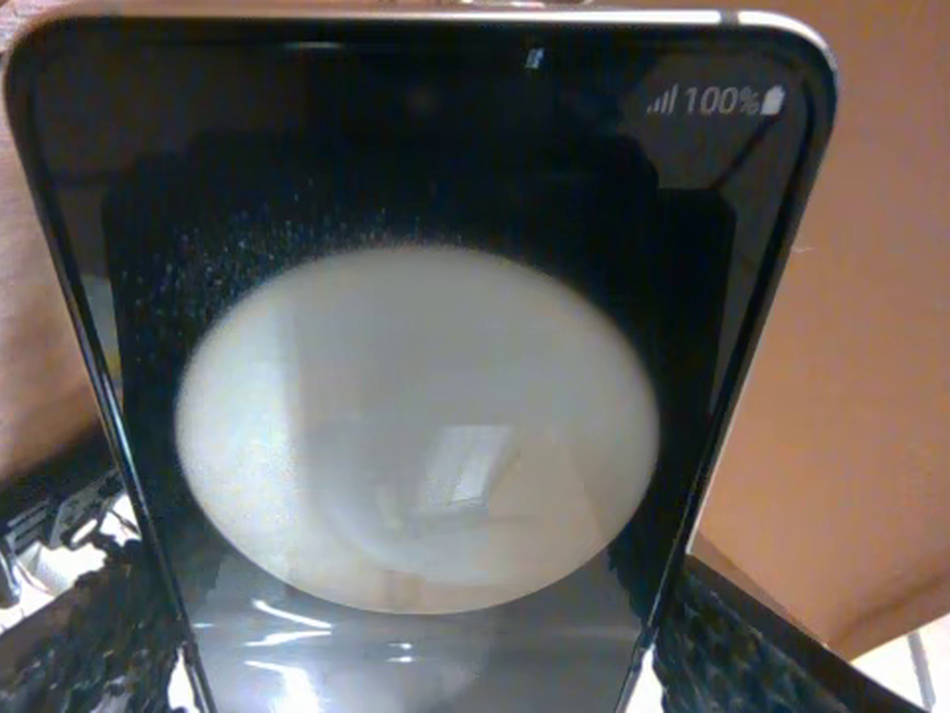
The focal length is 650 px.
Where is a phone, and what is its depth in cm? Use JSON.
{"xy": [422, 218], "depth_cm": 6.2}
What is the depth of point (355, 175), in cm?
6.0
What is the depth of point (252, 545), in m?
0.083
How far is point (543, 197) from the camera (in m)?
0.061
